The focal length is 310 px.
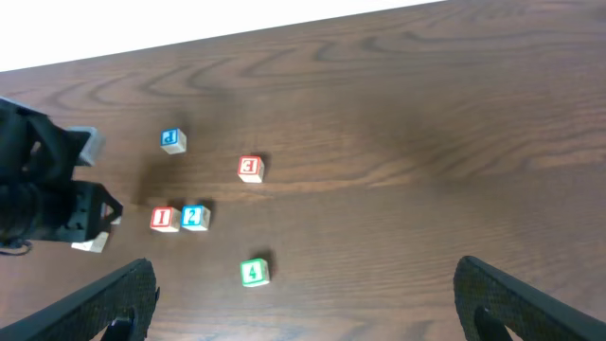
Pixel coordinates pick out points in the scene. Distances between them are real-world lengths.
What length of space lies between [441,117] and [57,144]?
1.619ft

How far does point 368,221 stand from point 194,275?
259 millimetres

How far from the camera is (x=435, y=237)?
41.2 cm

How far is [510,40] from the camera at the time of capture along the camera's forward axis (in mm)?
521

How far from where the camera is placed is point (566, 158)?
1.410 feet

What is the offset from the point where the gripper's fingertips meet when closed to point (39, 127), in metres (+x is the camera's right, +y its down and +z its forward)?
(-0.226, -0.071, 0.169)

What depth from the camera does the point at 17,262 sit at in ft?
1.568

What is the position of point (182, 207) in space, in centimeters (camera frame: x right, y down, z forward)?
(-18.4, 6.1, 47.8)

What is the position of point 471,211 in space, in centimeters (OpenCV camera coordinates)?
(23.4, 5.9, 41.9)

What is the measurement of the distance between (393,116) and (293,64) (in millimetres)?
205

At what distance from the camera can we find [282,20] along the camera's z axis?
60.5 cm

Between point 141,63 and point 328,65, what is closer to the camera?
point 328,65

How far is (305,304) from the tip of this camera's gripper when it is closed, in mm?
339

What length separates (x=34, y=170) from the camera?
28.9 cm

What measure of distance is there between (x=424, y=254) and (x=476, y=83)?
294 mm

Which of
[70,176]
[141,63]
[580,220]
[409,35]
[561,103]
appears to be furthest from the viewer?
[141,63]

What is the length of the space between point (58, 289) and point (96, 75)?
16.14 inches

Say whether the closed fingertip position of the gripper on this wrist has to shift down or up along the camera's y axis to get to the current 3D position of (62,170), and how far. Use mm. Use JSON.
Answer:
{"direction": "up", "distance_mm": 33}

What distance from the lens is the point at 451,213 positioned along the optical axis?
0.422m

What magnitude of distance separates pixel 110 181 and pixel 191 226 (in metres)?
0.195

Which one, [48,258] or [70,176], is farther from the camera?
[48,258]

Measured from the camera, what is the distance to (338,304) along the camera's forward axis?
0.397 meters

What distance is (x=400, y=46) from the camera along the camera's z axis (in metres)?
0.545

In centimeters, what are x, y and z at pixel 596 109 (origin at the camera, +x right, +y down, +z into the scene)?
(44.0, -8.8, 45.3)

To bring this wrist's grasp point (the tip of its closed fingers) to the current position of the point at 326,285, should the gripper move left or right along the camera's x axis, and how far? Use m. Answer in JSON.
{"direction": "right", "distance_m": 0.035}

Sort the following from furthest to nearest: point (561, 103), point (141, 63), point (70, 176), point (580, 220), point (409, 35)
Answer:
point (141, 63)
point (409, 35)
point (561, 103)
point (580, 220)
point (70, 176)

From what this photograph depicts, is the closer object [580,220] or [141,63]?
[580,220]
